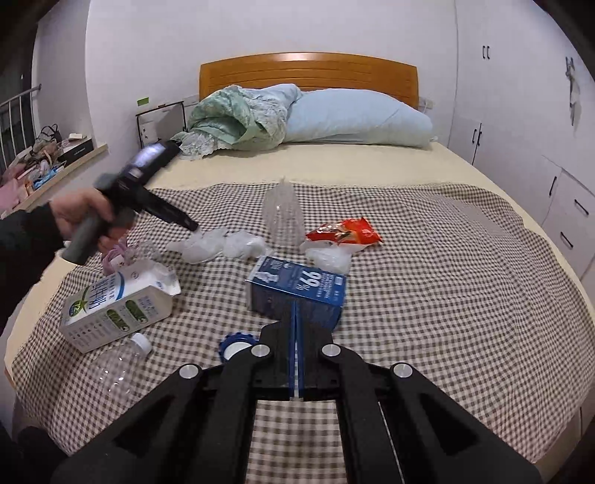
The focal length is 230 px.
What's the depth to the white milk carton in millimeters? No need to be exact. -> 240 mm
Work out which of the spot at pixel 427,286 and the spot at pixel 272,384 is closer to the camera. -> the spot at pixel 272,384
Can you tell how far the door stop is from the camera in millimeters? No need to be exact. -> can't see any door stop
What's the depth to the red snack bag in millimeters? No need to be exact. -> 441 mm
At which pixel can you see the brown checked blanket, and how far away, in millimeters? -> 428,283, 359 mm
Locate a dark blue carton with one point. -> 298,289
